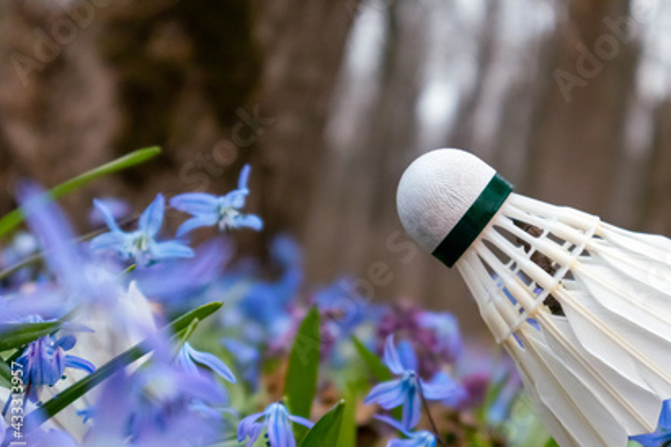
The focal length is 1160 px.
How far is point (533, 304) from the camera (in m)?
0.278
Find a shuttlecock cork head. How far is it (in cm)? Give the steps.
Position in the image: (449, 201)
Edges: (420, 245), (477, 159)
Size in pixels = sqrt((477 - 420)^2 + (245 - 159)^2) = 103 px
True size: about 2.5 cm
Depth = focal length * true size / size in pixels = 1160 * 2.5 / 103 = 28.2 cm
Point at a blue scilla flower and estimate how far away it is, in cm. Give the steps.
Position in the image: (139, 237)
Edges: (92, 240), (193, 252)
Size in pixels = sqrt((193 - 92)^2 + (252 - 240)^2) = 102 px
True size: about 2.8 cm
Depth = focal length * true size / size in pixels = 1160 * 2.8 / 102 = 31.8 cm
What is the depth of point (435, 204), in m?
0.278
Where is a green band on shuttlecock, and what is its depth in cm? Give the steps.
Position in the image: (474, 221)
Edges: (441, 261), (505, 180)
Size in pixels = sqrt((505 - 441)^2 + (261 - 180)^2) = 103 px
True size: about 2.5 cm
Depth = focal length * true size / size in pixels = 1160 * 2.5 / 103 = 28.2 cm
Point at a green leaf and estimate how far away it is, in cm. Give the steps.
Position in the image: (118, 364)
Edges: (25, 423), (221, 302)
Size in pixels = sqrt((221 - 25)^2 + (423 - 302)^2) = 230 px
True size: about 4.9 cm
Depth = focal length * true size / size in pixels = 1160 * 4.9 / 230 = 24.7 cm
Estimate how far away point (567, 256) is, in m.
0.280
